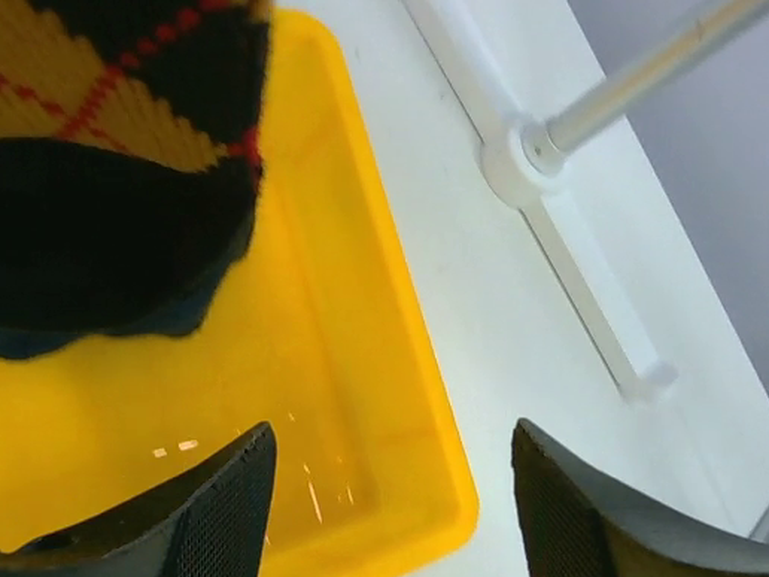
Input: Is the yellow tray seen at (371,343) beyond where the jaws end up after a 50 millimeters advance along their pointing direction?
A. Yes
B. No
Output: A.
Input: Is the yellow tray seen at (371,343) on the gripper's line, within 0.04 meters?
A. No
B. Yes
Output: A.
